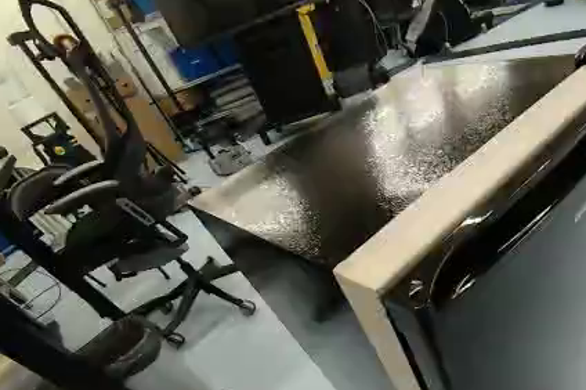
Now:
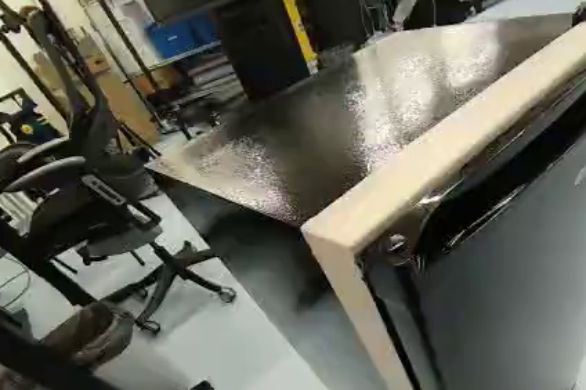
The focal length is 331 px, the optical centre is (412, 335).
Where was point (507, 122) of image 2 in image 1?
[513, 170]
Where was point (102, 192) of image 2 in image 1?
[134, 213]
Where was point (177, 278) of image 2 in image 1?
[201, 292]
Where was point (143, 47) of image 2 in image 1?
[167, 70]
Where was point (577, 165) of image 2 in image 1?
[578, 204]
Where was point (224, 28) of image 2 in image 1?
[245, 51]
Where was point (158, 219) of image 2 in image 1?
[185, 237]
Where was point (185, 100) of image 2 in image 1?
[208, 120]
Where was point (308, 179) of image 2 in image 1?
[334, 221]
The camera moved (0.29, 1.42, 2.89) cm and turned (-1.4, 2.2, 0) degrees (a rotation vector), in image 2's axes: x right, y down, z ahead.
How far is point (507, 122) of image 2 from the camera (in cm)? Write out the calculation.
In image 1: (513, 170)
Lens distortion: small
With the camera's turn undone = (513, 170) rotated by (1.4, -2.2, 0) degrees = (500, 162)
Parallax in y = 162 − 122 = 40 px
Pixels from centre = 162 − 335 = -173 px
Depth = (focal length × move down − pixels from centre × move ahead) ÷ parallax = (331 × 1.42 − (-173) × 2.89) ÷ 40 = (470.02 − (-499.97)) ÷ 40 = 969.99 ÷ 40 = 24.2 cm
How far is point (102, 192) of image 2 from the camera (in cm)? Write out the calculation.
In image 1: (134, 213)
Lens distortion: too large to triangulate
Depth by eye ≈ 106.5 cm
